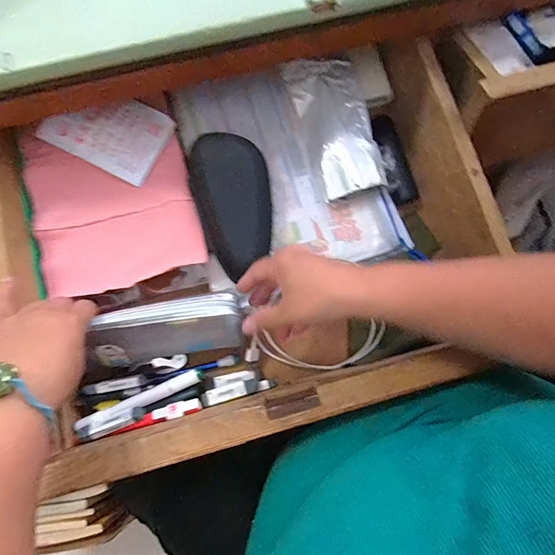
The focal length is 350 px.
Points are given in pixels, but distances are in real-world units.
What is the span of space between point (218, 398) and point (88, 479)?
136 millimetres

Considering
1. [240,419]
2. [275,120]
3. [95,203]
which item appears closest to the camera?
[240,419]

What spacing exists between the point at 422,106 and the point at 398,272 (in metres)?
0.254

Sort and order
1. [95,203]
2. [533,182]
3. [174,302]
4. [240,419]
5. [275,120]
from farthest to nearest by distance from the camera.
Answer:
[533,182]
[275,120]
[95,203]
[174,302]
[240,419]

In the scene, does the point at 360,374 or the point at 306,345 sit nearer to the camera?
the point at 360,374

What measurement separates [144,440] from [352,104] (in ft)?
1.457

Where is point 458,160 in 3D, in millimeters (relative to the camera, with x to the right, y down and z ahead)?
(196, -127, 379)

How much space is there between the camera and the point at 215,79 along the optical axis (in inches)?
18.23

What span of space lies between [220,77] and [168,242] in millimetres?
235

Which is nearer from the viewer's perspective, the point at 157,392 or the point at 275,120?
the point at 157,392

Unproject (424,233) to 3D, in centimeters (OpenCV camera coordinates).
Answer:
(19.1, -5.7, 45.5)

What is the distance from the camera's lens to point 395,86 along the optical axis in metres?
0.462

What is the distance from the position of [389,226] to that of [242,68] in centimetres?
28.1

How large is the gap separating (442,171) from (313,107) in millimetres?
179

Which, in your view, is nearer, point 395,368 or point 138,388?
point 395,368

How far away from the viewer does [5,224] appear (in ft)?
1.194

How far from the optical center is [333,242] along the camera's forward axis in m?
0.442

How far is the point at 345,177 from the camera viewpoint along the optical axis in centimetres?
42.6

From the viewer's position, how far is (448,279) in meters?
0.260

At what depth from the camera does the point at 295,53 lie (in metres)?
0.452

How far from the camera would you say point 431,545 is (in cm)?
20.4

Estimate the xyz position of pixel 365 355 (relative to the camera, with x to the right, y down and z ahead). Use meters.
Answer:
(0.104, 0.092, 0.412)

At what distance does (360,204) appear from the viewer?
444mm
